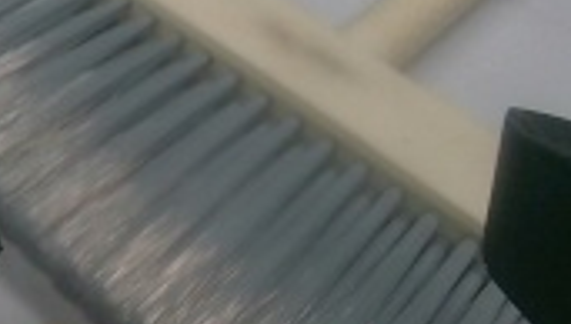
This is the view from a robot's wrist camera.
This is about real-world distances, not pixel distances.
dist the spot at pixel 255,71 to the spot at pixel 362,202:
1.6 inches.
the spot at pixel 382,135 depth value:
6.9 inches.
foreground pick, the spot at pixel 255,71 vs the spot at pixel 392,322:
The spot at pixel 392,322.
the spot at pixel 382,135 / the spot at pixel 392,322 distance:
1.8 inches.
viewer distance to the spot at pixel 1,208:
5.6 inches.
